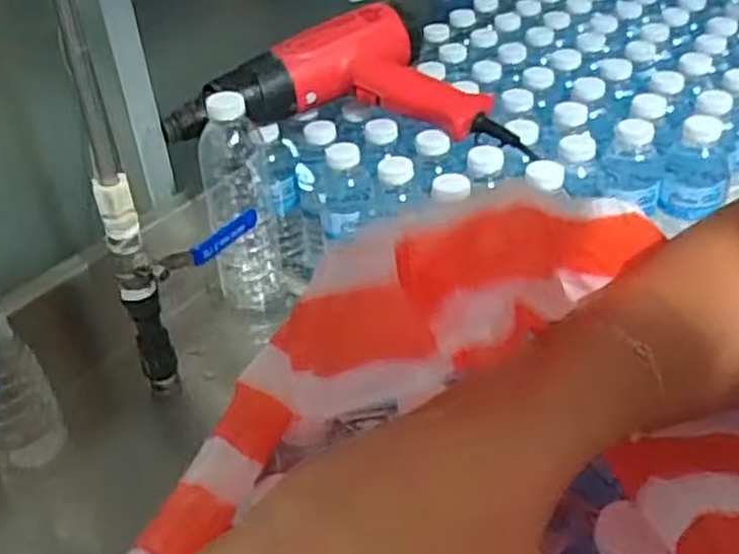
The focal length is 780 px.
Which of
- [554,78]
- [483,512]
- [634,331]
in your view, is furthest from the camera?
[554,78]

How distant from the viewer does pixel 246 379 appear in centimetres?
38.2

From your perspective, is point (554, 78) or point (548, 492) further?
point (554, 78)

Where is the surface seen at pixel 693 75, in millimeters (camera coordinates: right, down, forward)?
(335, -208, 824)

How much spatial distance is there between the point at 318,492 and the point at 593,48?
79.0 centimetres

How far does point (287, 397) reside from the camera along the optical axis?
37.7 cm

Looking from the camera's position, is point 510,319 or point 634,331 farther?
point 634,331

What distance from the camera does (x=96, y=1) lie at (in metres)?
0.646

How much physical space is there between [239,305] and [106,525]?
22.4cm

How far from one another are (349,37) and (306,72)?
0.187 feet

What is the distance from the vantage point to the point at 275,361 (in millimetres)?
384

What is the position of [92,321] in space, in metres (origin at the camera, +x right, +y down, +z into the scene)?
(-0.236, 0.038, 0.659)

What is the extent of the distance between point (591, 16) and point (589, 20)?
12mm

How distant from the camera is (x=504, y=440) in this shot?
24.5 cm

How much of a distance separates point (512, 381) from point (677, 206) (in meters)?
0.544

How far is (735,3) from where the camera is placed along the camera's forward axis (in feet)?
3.179

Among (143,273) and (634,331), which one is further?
(143,273)

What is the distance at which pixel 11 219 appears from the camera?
2.562ft

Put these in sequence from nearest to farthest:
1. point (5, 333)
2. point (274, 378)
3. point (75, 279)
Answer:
point (274, 378)
point (5, 333)
point (75, 279)

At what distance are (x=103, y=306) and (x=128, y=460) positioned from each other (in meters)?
0.143

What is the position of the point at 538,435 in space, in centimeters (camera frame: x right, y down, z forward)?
(5.3, 5.0, 24.6)

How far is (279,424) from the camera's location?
37.6 centimetres

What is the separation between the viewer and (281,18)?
1.124 meters
